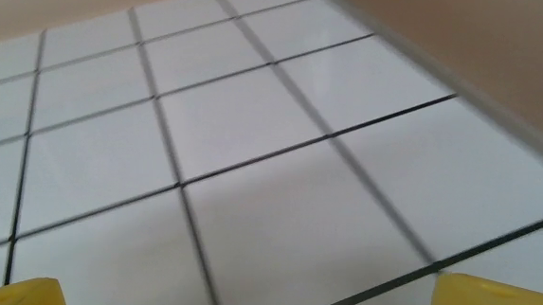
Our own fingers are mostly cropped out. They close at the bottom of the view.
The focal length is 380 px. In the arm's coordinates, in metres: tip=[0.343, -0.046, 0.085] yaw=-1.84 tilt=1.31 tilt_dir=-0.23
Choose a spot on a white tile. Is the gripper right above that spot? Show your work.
White tile: at (463, 183)
Going straight down, the gripper lands: below the image
Error right in the image ≈ 0.110 m
Error up in the image ≈ 0.095 m
Image right, in the arm's axes = (cos(yaw), sin(yaw)) = (cos(-1.84), sin(-1.84)) = (-0.266, -0.964)
Image up, in the arm's axes = (-sin(yaw), cos(yaw)) = (0.964, -0.266)
Move = error right × image right + error up × image up = 0.110 × (-0.266, -0.964) + 0.095 × (0.964, -0.266) = (0.062, -0.131) m
New position = tip + move = (0.343, -0.046) + (0.062, -0.131) = (0.405, -0.177) m
Length of the move = √(0.062² + (-0.131)²) = 0.145 m
Lined up (within 0.02 m)? 0.145 ≥ 0.02, so no
